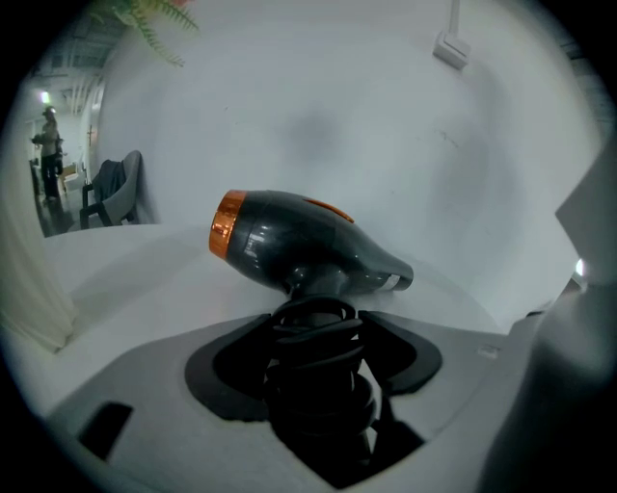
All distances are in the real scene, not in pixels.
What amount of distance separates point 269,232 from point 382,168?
32.3cm

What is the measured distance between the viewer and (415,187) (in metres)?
0.291

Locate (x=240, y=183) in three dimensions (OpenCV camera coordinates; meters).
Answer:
(-0.203, -0.182, 0.382)

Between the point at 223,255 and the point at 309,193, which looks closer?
the point at 223,255

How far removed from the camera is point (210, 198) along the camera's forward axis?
1.392ft

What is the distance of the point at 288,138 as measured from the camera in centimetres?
30.7

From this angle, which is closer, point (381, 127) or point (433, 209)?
point (381, 127)

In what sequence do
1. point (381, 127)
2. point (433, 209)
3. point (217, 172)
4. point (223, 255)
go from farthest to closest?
point (217, 172) > point (433, 209) > point (381, 127) > point (223, 255)

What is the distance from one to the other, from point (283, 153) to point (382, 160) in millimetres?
237

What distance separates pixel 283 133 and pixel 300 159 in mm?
80

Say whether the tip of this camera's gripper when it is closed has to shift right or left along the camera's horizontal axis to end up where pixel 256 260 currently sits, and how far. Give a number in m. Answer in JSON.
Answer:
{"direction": "left", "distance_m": 0.047}

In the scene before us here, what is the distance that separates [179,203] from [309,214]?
0.656 metres

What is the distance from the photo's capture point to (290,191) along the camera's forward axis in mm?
364

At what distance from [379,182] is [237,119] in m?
0.414

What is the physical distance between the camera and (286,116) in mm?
283

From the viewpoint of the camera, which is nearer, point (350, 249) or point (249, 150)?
point (350, 249)

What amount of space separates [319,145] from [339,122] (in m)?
0.072

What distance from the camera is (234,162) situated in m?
0.358

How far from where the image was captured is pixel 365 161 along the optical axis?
0.295 metres

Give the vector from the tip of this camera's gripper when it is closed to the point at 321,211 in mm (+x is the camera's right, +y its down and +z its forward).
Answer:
(1, -80, 1)

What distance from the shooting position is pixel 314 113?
10.61 inches

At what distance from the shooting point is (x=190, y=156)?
372 mm

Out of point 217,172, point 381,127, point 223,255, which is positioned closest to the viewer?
point 223,255

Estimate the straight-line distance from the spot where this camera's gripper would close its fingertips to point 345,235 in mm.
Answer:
65

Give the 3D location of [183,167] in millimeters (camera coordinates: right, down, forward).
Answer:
(-463, -289, 394)

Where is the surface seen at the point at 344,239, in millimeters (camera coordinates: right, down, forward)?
(27, -5, 112)
